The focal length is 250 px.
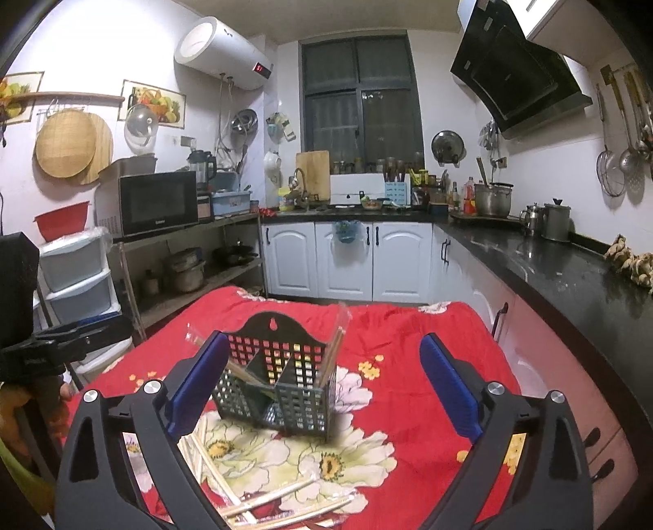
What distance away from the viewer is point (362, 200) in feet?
6.649

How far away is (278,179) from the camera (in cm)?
222.8

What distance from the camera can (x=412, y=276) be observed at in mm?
1666

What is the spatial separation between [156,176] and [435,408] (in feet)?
3.984

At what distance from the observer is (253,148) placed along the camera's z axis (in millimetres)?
1967

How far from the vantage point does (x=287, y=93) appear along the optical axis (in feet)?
6.675

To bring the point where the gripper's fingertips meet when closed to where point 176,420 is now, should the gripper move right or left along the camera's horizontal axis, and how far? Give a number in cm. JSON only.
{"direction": "left", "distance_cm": 4.7}

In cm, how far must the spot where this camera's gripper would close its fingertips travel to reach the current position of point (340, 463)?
23.3

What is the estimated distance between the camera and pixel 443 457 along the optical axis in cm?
21.4

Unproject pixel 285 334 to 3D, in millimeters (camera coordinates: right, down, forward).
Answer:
(-52, 88, 323)

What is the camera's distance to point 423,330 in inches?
20.00

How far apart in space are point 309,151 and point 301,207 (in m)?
0.567

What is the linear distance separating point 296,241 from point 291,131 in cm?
116.6

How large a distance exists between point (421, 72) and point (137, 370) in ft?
8.863

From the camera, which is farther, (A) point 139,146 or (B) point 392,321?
(A) point 139,146

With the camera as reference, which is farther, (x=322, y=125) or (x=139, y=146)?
(x=322, y=125)

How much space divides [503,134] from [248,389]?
177.1 centimetres

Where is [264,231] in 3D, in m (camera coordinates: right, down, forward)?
(-0.461, -0.278, 1.869)

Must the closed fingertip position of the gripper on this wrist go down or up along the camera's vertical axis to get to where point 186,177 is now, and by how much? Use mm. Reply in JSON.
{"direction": "up", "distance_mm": 451}

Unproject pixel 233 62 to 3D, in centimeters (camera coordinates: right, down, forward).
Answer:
(-66.3, -150.0, 127.5)

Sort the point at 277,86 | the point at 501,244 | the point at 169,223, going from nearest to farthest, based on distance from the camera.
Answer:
the point at 501,244 < the point at 169,223 < the point at 277,86

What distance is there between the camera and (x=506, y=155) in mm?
1250

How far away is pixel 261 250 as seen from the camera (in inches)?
73.62

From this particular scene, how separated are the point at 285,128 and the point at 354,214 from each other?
4.078 feet

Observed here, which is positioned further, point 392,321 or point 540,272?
point 392,321

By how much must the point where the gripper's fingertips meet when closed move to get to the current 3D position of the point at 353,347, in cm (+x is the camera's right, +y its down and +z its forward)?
(5.7, 12.4, 35.7)

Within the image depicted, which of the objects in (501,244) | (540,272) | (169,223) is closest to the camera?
(540,272)
